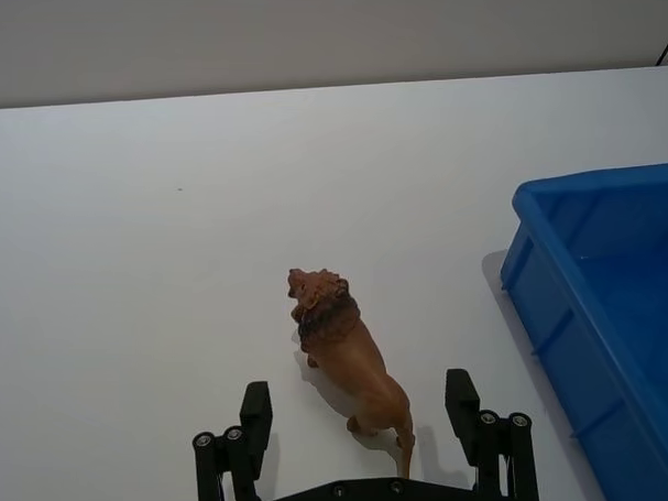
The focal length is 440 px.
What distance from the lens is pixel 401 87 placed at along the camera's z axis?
436 mm

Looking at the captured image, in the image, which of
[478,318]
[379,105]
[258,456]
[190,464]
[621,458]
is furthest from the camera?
[379,105]

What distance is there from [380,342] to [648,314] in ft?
0.54

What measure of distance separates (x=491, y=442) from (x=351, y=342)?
0.07 metres

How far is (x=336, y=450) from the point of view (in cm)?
21.8

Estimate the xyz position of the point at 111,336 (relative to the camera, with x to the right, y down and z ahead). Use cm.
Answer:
(-13.0, 5.0, 25.4)

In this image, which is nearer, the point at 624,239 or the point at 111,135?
the point at 624,239

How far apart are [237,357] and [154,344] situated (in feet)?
0.16

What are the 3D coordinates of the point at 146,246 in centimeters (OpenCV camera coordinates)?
(-12.7, -0.3, 29.5)

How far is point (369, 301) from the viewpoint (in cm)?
27.3

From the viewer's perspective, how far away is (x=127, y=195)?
1.070 ft

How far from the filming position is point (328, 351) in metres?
0.19

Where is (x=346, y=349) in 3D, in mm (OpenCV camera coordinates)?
(5, 43, 190)

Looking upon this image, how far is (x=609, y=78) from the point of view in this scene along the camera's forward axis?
17.96 inches

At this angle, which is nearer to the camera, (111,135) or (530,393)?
(530,393)

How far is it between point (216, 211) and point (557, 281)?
228mm

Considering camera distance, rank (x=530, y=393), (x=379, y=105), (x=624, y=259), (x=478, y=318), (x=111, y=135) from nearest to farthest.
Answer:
(x=530, y=393), (x=478, y=318), (x=624, y=259), (x=111, y=135), (x=379, y=105)

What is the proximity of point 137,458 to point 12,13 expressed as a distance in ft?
1.24

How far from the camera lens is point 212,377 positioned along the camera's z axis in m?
0.24

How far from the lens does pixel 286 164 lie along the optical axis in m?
0.35

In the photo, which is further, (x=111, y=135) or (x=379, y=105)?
(x=379, y=105)

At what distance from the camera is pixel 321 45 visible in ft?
1.37

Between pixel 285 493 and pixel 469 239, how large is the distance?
0.656 ft
